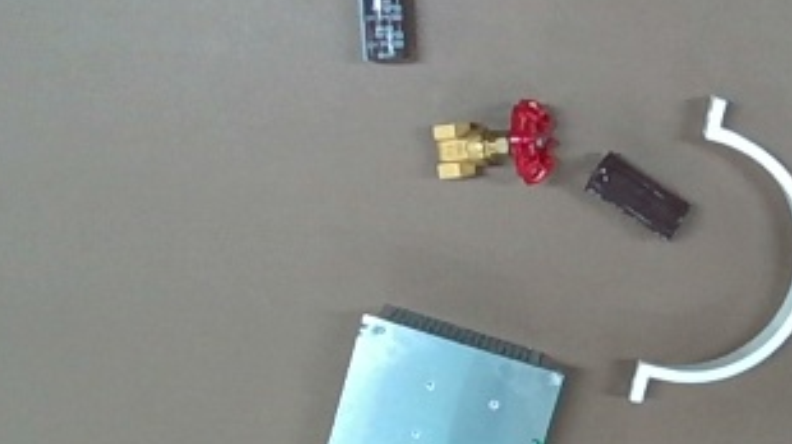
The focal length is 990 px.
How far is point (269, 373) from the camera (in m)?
0.659
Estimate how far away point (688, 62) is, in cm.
62.4
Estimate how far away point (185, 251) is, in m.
0.652
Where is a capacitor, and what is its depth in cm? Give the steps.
Pixel: (639, 197)
Opposite edges: (596, 168), (681, 221)
Apparent size = sqrt((681 - 596)^2 + (221 - 168)^2) = 100 px
Actual size ≈ 6.1 cm
Depth = focal length * actual size / apparent size = 990 * 6.1 / 100 = 60.4 cm
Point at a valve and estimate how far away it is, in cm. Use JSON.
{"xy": [494, 146], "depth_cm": 60.9}
